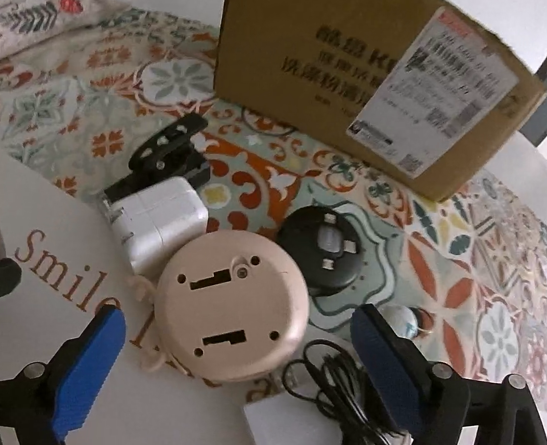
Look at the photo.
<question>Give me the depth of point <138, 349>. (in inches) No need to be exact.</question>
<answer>5 in</answer>
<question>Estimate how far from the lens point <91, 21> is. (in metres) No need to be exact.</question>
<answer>0.27 m</answer>
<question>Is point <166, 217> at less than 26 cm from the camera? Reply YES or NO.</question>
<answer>YES</answer>
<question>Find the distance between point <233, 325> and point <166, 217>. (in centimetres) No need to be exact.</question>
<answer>6 cm</answer>
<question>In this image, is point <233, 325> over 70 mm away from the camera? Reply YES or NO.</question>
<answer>YES</answer>
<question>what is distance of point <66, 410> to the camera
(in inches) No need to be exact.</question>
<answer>2 in</answer>
